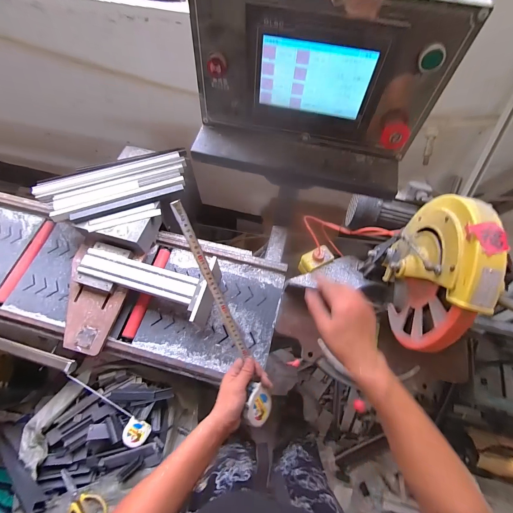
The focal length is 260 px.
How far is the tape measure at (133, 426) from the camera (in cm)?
75.2
